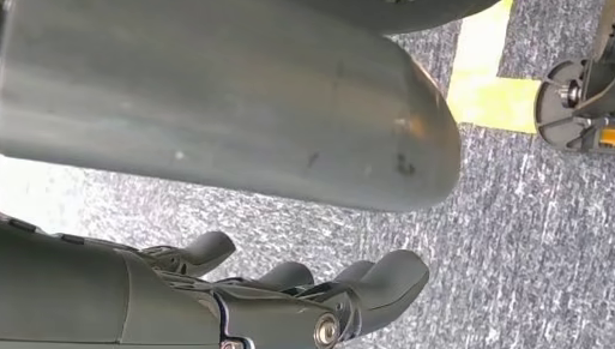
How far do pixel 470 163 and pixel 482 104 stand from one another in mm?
94

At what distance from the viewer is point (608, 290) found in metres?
0.668

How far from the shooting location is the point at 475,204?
80.5 cm

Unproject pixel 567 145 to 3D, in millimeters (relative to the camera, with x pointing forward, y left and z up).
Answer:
(697, -344, 39)

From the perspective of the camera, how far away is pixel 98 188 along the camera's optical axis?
155.2 centimetres

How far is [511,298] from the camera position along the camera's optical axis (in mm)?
758

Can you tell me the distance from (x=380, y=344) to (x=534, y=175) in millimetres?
390

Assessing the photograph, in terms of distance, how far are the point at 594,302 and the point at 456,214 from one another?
0.222 metres

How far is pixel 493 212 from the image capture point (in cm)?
78.3

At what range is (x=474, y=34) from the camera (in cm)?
83.0

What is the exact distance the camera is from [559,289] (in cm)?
71.1

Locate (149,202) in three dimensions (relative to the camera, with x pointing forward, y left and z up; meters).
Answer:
(1.369, 0.425, -0.073)

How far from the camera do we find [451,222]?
2.724 ft

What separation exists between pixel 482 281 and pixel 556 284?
0.107 metres

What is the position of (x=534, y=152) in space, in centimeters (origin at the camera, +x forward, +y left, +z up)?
(74.7, -32.1, 3.1)

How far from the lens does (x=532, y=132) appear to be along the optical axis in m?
0.750

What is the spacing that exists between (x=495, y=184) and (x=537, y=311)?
18.6 cm

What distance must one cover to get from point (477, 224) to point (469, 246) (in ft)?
0.119
